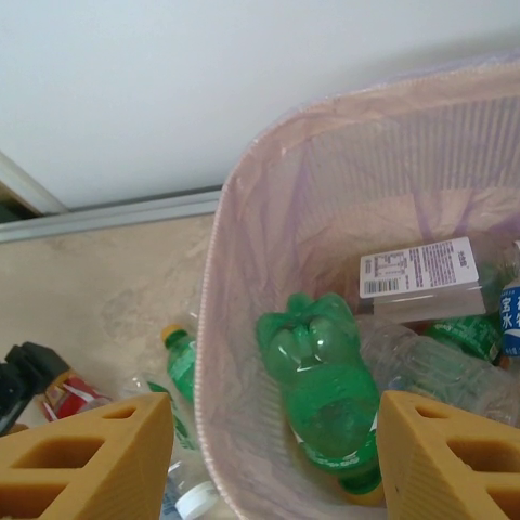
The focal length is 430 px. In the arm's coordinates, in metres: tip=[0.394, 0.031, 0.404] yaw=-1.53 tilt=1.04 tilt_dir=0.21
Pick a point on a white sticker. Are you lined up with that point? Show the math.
White sticker: at (421, 276)
Going straight down, the gripper lands at: (382, 493)
Error right in the picture ≈ 0.058 m
Error up in the picture ≈ 0.149 m
Picture right, in the arm's axes = (cos(yaw), sin(yaw)) = (cos(-1.53), sin(-1.53)) = (0.041, -0.999)
Picture up, in the arm's axes = (-sin(yaw), cos(yaw)) = (0.999, 0.041)
Move = error right · picture right + error up · picture up = 0.058 · (0.041, -0.999) + 0.149 · (0.999, 0.041) = (0.151, -0.052) m
Target = tip + move = (0.394, 0.031) + (0.151, -0.052) = (0.545, -0.021) m
Distance to move = √(0.151² + (-0.052)²) = 0.160 m
Lined up (within 0.02 m)? 0.160 ≥ 0.02, so no
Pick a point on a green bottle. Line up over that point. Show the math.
Green bottle: at (324, 395)
Going straight down, the gripper lands at: (382, 493)
Error right in the picture ≈ -0.015 m
Error up in the picture ≈ 0.043 m
Picture right, in the arm's axes = (cos(yaw), sin(yaw)) = (cos(-1.53), sin(-1.53)) = (0.041, -0.999)
Picture up, in the arm's axes = (-sin(yaw), cos(yaw)) = (0.999, 0.041)
Move = error right · picture right + error up · picture up = -0.015 · (0.041, -0.999) + 0.043 · (0.999, 0.041) = (0.042, 0.017) m
Target = tip + move = (0.394, 0.031) + (0.042, 0.017) = (0.436, 0.048) m
Distance to move = √(0.042² + 0.017²) = 0.045 m
Lined up before moving (within 0.02 m)? 0.045 ≥ 0.02, so no
